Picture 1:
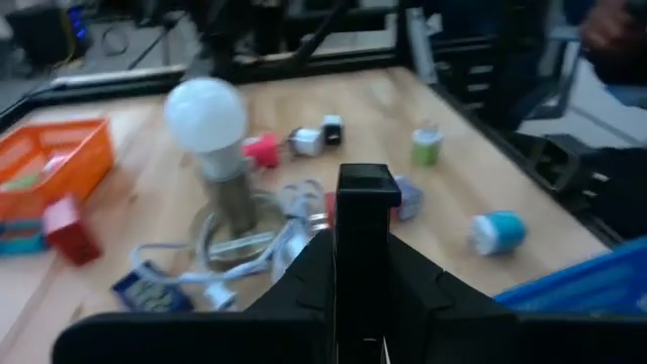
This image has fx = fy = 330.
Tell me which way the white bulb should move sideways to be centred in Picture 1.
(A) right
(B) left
(A)
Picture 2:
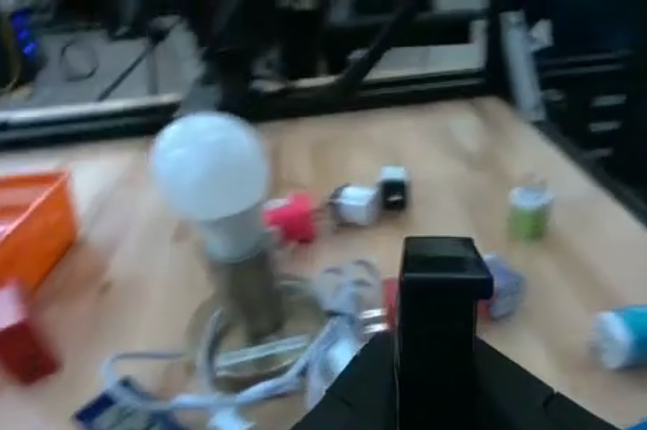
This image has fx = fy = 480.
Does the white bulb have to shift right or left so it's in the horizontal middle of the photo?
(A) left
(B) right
(B)
